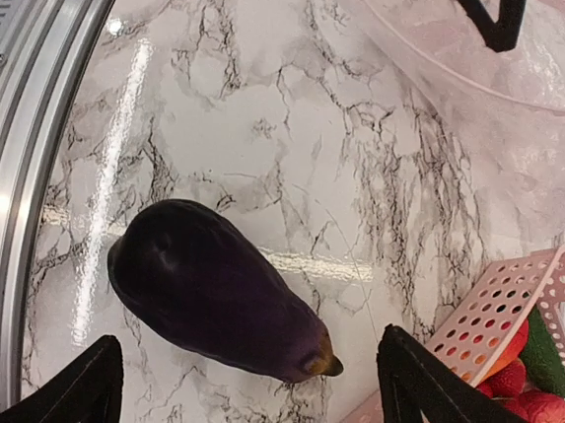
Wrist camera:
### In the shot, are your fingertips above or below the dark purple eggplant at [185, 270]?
below

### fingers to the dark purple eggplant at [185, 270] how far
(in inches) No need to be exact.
roughly 2 inches

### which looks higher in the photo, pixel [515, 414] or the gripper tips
the gripper tips

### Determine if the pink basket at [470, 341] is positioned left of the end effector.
no

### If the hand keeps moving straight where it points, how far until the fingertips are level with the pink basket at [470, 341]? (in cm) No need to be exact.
roughly 5 centimetres

